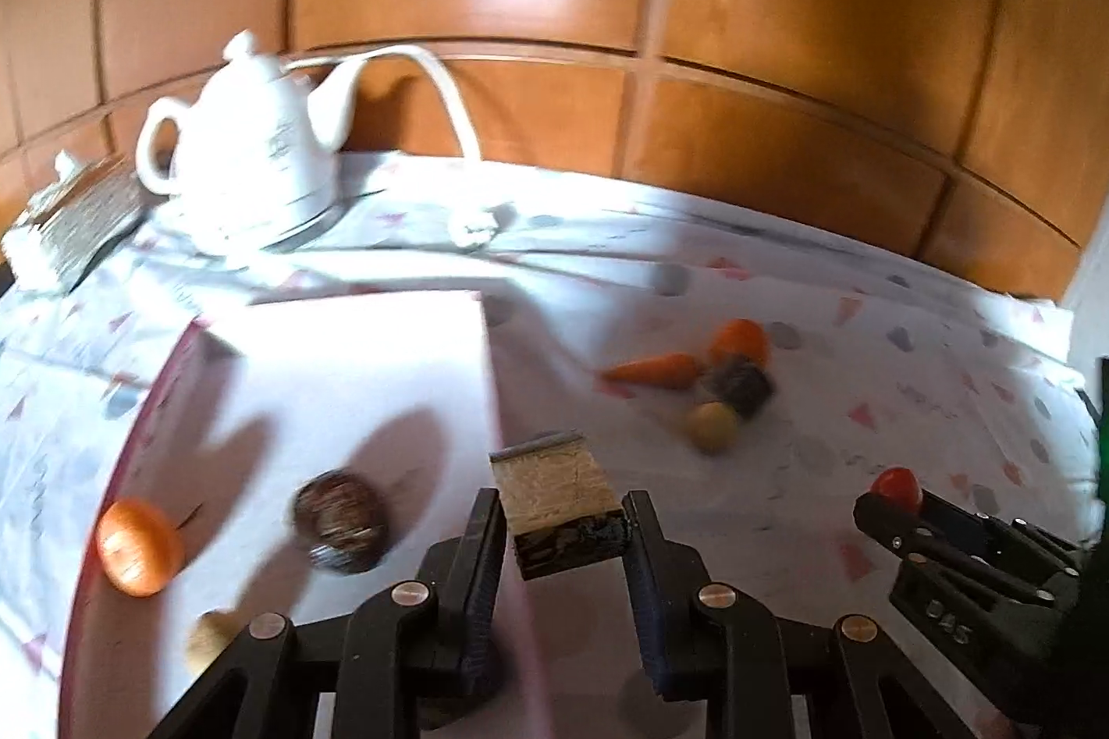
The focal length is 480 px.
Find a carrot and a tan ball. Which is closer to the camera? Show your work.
Carrot: at (655, 370), depth ≈ 27.2 cm
Tan ball: at (712, 424), depth ≈ 23.9 cm
Compare the depths: 23.9 < 27.2
Answer: tan ball
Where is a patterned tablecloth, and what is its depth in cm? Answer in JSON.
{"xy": [837, 340], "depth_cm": 34.1}
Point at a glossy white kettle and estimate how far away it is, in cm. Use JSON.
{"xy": [245, 152], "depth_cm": 28.6}
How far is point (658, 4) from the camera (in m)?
0.338
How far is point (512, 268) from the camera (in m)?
0.325
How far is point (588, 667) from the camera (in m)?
0.154
